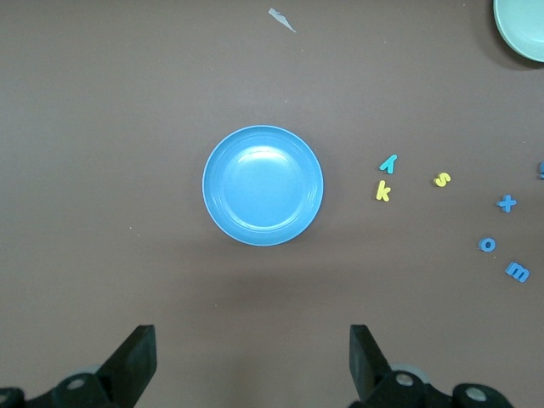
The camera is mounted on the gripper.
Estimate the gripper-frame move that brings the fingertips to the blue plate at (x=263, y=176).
Left 0.008 m; up 0.080 m; forward 0.398 m
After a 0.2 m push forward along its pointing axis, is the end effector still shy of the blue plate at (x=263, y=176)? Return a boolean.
True
